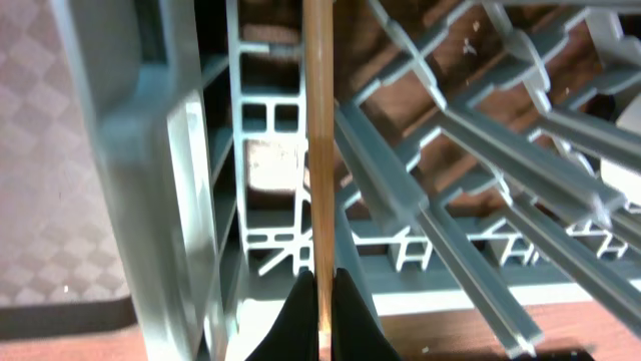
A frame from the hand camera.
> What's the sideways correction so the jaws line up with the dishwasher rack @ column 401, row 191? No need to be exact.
right: 0.02m
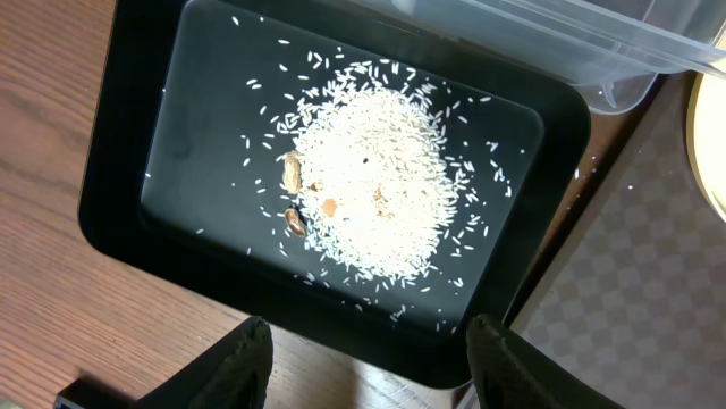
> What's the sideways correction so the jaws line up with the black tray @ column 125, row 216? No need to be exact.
left: 0.17m
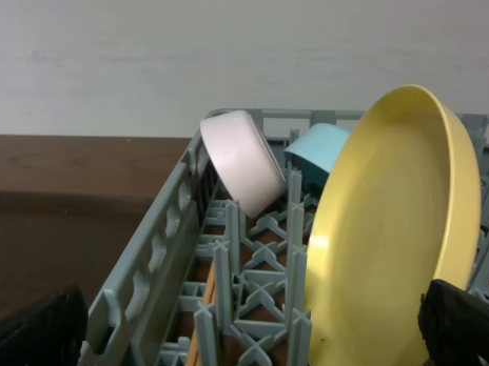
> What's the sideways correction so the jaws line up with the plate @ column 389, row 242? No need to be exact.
right: 0.09m
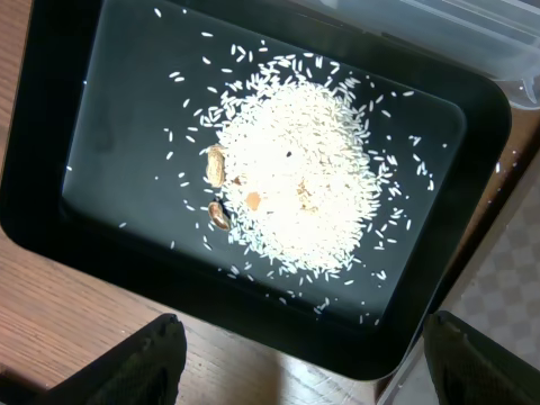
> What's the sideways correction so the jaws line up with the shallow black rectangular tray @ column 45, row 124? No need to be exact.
left: 0.17m
